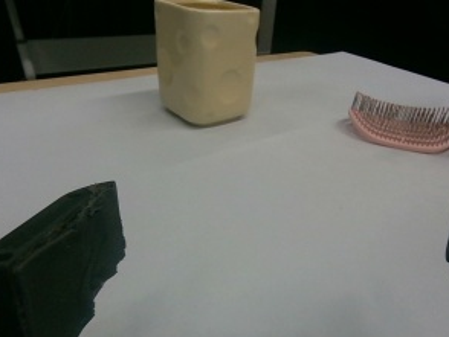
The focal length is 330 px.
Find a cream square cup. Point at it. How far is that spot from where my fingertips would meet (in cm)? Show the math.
Where the fingertips would meet: pixel (281, 205), depth ≈ 11.4 cm
Cream square cup: pixel (206, 28), depth ≈ 28.5 cm
Ahead = object depth - fingertip depth = 28.5 - 11.4 = 17.1 cm
Right of the fingertips ≈ -5.0 cm
Down from the fingertips ≈ -14.2 cm
Distance = √(ahead² + right² + down²) = √(17.1² + (-5.0)² + (-14.2)²) = 22.8 cm
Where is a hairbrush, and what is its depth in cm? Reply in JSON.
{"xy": [425, 130], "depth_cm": 35.7}
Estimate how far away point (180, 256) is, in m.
0.195
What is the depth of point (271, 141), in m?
0.334
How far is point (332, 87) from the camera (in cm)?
50.4
